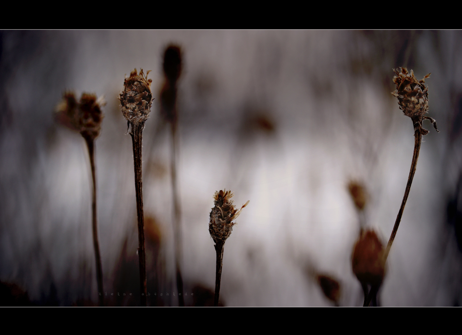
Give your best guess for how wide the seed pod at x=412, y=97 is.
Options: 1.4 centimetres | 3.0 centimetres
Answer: 1.4 centimetres
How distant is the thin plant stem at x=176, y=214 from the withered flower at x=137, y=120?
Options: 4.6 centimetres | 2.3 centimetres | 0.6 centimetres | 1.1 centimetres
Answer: 4.6 centimetres
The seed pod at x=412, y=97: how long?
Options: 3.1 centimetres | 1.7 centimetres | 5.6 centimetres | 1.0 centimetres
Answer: 3.1 centimetres
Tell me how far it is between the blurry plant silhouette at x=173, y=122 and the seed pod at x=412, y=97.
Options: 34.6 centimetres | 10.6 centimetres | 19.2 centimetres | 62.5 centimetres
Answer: 10.6 centimetres
